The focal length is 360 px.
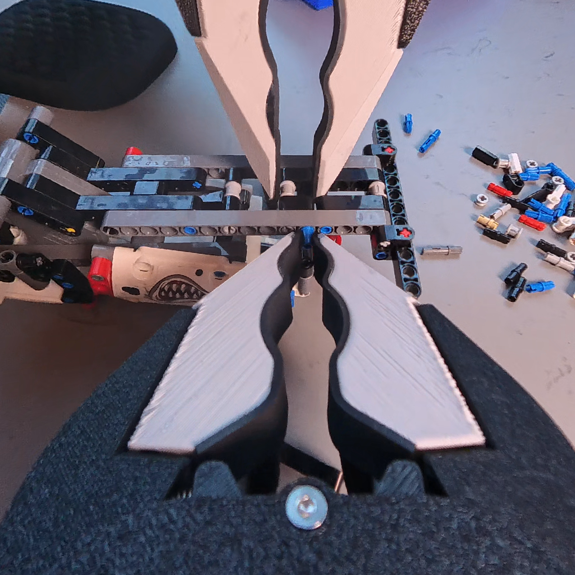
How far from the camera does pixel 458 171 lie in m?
0.245

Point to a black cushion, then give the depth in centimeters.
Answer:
[65, 51], 30.6 centimeters

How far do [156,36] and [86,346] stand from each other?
0.896ft

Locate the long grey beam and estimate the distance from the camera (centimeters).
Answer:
[205, 217], 14.9 centimeters

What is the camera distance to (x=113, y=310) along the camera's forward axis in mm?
213

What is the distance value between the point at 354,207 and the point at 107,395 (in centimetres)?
11.3

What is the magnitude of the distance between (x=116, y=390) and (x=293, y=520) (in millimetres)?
44

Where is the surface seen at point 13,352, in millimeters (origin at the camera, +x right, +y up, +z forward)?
(-144, -34, 206)

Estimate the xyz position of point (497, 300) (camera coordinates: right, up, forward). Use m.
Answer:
(0.120, -0.007, 0.199)

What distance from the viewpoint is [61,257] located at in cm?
16.6

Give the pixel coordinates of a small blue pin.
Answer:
[306,233]

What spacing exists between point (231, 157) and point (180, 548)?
0.153 metres

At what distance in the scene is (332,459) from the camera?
17.0 cm

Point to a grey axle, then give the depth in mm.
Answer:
[440,250], 211 mm

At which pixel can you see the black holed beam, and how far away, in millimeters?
(393, 210), 160 millimeters

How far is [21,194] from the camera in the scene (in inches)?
5.66

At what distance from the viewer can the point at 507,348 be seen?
18.6cm

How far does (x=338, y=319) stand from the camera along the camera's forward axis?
0.100 meters

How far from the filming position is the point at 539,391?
17.5 centimetres
